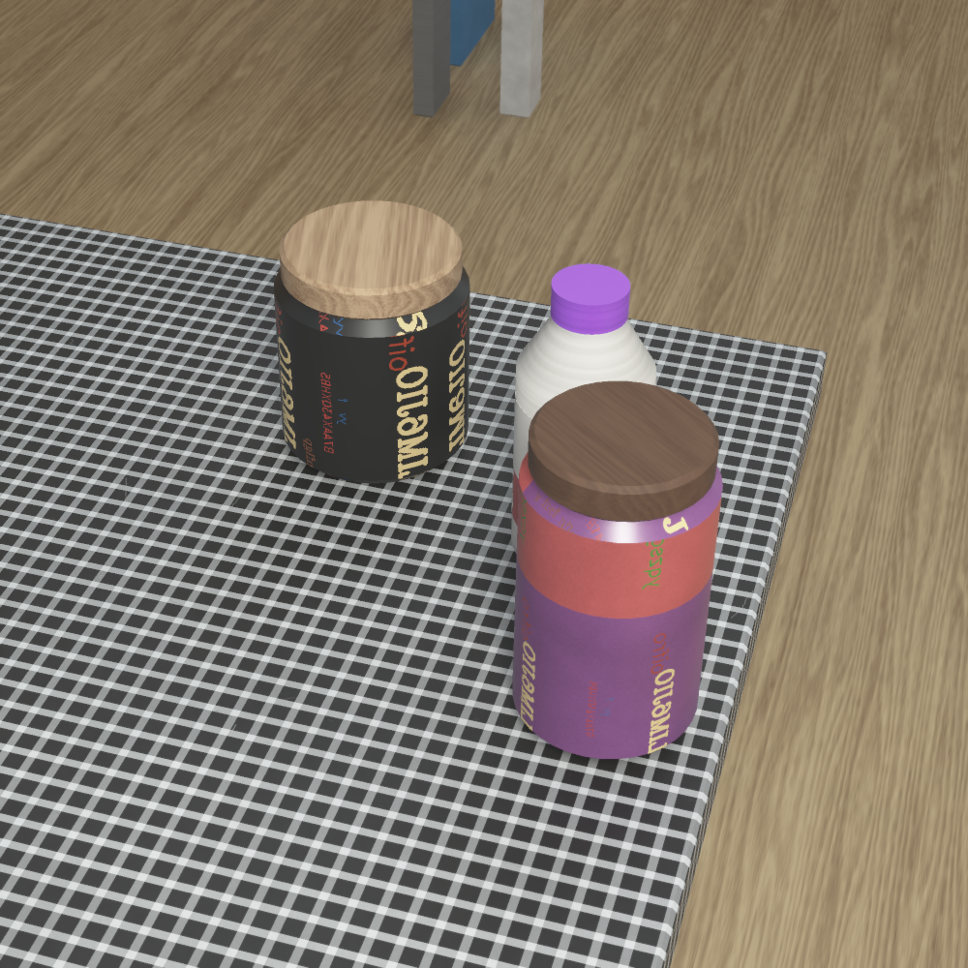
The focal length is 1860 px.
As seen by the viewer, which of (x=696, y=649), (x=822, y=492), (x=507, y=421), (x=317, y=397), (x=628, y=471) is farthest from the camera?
(x=822, y=492)

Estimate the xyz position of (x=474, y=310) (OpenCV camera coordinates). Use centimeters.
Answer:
(-0.5, -8.6, 92.3)

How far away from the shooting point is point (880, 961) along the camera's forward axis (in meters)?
1.61

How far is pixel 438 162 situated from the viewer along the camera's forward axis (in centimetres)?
276.1

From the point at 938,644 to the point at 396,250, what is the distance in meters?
1.30

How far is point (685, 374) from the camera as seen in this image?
2.891ft

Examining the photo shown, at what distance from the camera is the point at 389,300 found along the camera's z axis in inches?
29.61

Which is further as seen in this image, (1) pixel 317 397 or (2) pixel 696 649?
(1) pixel 317 397

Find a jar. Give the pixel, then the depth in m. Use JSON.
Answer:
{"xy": [614, 567], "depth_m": 0.618}

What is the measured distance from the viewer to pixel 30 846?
645 millimetres

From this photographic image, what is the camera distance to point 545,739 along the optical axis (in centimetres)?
68.0

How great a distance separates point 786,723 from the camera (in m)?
1.84

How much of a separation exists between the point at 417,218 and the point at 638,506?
23.8cm

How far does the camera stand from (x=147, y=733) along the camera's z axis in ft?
2.26

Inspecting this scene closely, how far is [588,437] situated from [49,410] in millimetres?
325

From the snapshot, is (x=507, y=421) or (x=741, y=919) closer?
(x=507, y=421)

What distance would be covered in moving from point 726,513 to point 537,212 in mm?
1890

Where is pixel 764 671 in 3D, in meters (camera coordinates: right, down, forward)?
(0.286, 0.191, 1.900)
